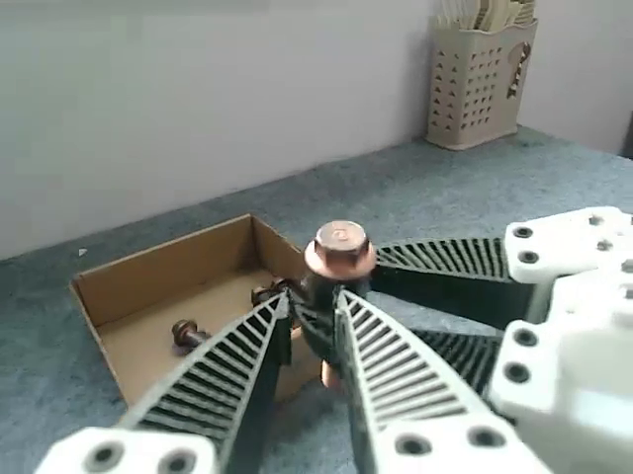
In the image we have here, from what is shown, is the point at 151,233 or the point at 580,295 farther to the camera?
the point at 151,233

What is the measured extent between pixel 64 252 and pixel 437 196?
0.403 m

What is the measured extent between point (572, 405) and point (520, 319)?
44mm

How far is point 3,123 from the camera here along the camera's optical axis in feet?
1.257

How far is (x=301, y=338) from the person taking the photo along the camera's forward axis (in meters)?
0.274

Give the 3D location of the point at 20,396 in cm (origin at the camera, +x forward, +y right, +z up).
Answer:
(29.2, -19.5, -10.5)

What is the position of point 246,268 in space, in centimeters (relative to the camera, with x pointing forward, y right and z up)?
(40.7, -6.4, -2.8)

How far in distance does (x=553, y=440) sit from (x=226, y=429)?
0.219 ft

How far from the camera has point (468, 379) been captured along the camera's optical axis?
109 mm

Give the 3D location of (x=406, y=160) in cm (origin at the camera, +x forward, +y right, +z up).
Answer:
(61.5, 12.4, 10.7)

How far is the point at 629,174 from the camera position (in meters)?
0.578

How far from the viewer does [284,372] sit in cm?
28.0

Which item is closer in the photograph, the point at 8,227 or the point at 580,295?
the point at 580,295

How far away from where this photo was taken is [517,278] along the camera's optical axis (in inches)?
4.96

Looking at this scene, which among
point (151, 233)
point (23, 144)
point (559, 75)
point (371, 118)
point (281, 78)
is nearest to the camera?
point (23, 144)

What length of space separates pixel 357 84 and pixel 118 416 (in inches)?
18.21

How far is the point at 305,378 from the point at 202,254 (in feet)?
0.479

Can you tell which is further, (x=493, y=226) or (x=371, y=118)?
(x=371, y=118)

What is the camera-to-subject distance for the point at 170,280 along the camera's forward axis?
1.213ft

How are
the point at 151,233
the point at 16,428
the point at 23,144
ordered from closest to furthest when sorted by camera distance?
the point at 16,428, the point at 23,144, the point at 151,233

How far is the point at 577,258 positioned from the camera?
115mm

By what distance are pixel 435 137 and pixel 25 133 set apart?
0.516 meters

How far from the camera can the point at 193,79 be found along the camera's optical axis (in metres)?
0.456
